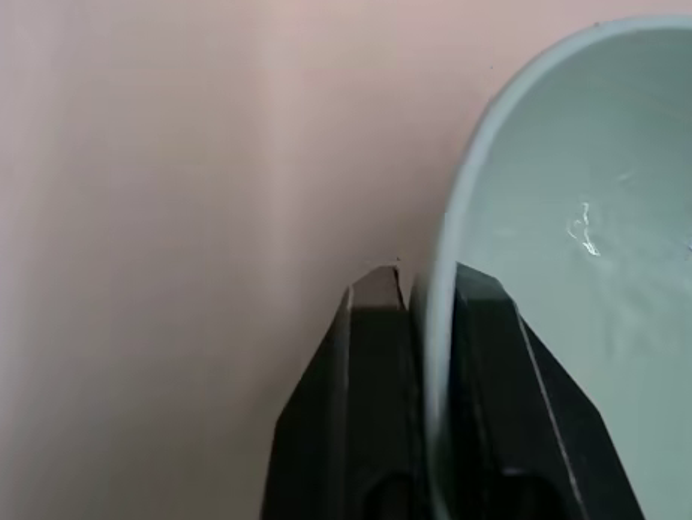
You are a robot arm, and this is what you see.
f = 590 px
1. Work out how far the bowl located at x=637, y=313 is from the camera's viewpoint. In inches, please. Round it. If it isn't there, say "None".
I'd estimate 5 inches.
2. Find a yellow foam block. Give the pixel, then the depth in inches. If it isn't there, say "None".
None
